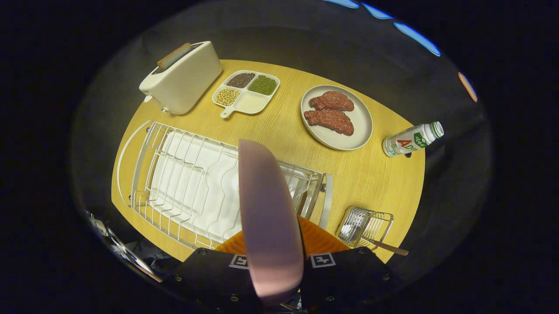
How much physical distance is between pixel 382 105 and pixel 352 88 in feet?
0.399

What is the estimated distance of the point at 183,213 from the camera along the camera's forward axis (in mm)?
264

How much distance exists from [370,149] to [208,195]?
415 mm

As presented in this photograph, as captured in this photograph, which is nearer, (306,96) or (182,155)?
(182,155)

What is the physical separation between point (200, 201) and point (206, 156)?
0.119 metres

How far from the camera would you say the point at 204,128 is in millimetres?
312

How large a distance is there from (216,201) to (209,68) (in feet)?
1.382

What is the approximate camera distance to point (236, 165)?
0.290 m

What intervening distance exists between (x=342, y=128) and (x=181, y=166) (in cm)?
40.2

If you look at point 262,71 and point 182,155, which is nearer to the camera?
point 182,155

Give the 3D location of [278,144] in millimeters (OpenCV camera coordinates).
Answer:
(-12, -47, 317)

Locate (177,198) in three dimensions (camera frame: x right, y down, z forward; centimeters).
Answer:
(-25.9, 9.9, 26.8)

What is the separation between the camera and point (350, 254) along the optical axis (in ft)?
0.205

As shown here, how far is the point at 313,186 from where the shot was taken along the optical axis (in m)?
0.293

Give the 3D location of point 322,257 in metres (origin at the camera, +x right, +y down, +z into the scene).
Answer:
(0.022, 0.064, 0.064)

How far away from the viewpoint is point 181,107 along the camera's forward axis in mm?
278

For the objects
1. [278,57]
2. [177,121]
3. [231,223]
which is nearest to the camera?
[231,223]

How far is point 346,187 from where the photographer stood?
0.308 meters

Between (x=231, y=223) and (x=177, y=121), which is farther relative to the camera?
(x=177, y=121)

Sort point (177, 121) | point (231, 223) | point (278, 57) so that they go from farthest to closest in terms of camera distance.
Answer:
point (278, 57)
point (177, 121)
point (231, 223)

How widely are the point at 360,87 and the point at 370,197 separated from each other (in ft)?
1.316

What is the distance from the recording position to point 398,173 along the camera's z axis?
0.318m

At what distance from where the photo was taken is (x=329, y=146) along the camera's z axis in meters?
0.305
